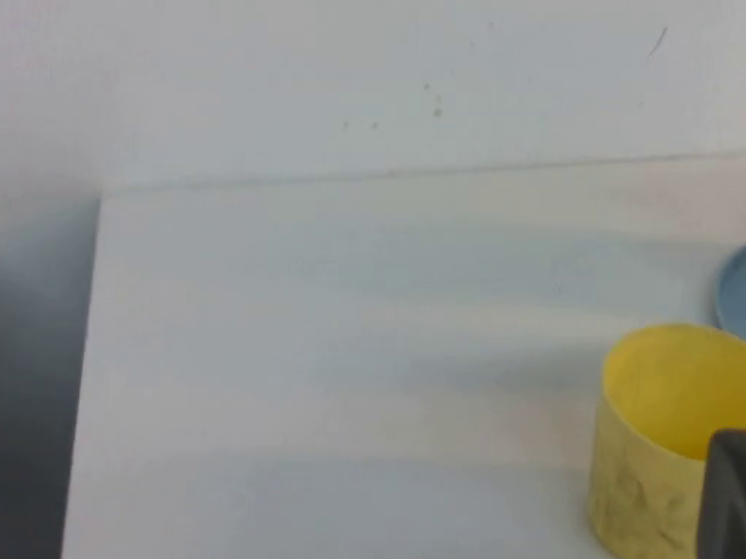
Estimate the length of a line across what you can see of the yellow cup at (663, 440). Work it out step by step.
Real span ~ 10.7 cm
Endpoints: (595, 531), (740, 340)
Apparent span = sqrt((740 - 595)**2 + (531 - 340)**2) = 240 px
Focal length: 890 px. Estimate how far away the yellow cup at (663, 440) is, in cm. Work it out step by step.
Depth = focal length * real span / apparent span = 890 * 10.7 / 240 = 39.7 cm
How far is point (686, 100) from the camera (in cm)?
66.2
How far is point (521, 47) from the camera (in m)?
0.609
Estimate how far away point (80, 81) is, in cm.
56.5
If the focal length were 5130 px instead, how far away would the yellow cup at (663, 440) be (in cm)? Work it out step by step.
Depth = focal length * real span / apparent span = 5130 * 10.7 / 240 = 228.7 cm
